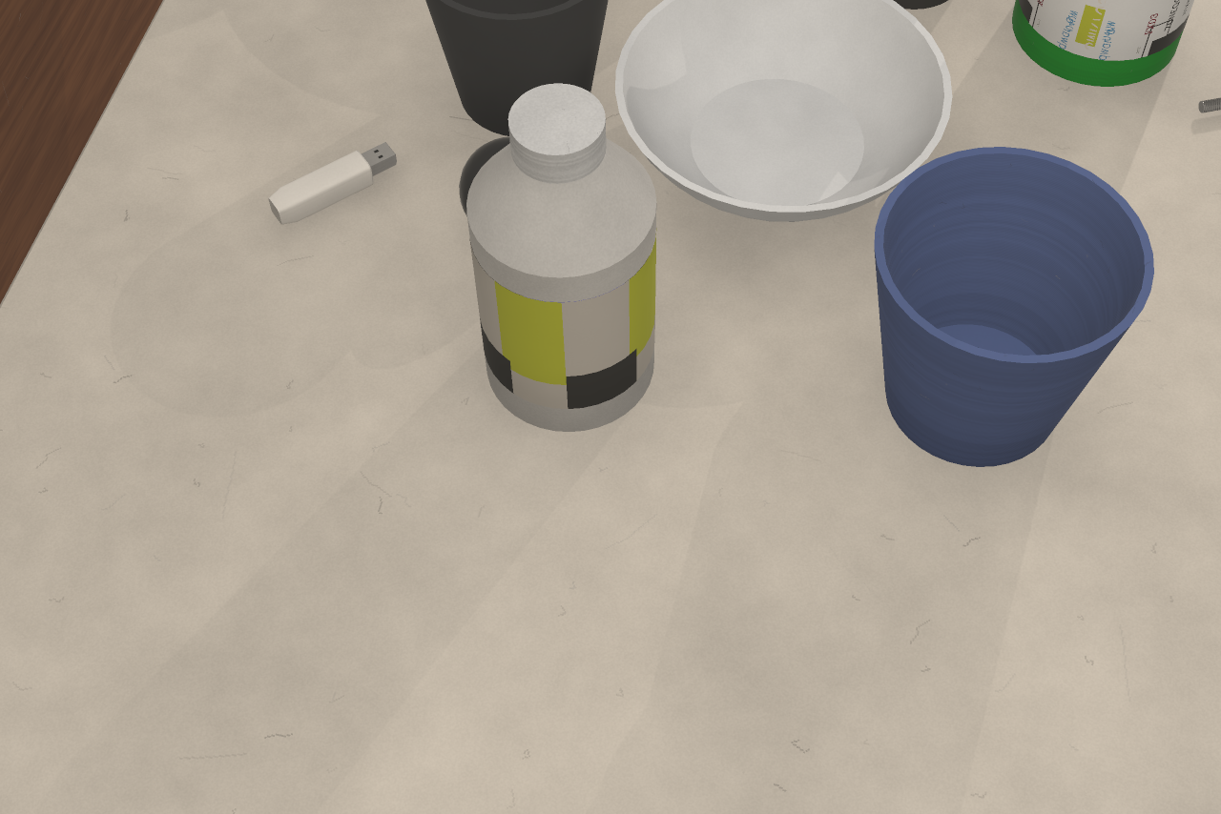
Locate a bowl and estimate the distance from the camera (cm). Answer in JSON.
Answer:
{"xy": [783, 101], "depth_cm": 70.5}

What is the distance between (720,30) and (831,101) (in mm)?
54

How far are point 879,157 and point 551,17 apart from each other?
0.468 feet

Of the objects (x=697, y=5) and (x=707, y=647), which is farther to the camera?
(x=697, y=5)

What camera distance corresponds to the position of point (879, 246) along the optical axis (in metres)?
0.562

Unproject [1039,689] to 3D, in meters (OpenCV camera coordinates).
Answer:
(0.140, 0.092, 0.564)

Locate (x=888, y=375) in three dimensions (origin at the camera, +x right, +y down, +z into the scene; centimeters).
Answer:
(9.7, -1.1, 60.3)

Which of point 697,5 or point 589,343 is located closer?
point 589,343

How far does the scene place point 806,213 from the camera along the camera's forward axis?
631 millimetres

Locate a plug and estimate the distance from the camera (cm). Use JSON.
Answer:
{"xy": [330, 184], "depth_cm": 67.4}

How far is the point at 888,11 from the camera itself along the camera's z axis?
0.690 meters

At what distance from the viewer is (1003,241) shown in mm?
611

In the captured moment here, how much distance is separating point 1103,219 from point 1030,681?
0.511 feet

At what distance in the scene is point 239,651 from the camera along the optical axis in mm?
575

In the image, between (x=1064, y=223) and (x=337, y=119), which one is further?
(x=337, y=119)

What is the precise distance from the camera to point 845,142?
2.272ft

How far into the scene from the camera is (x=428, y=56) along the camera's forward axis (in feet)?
2.387

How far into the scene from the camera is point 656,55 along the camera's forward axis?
27.21 inches

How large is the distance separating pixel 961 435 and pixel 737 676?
11.3 centimetres
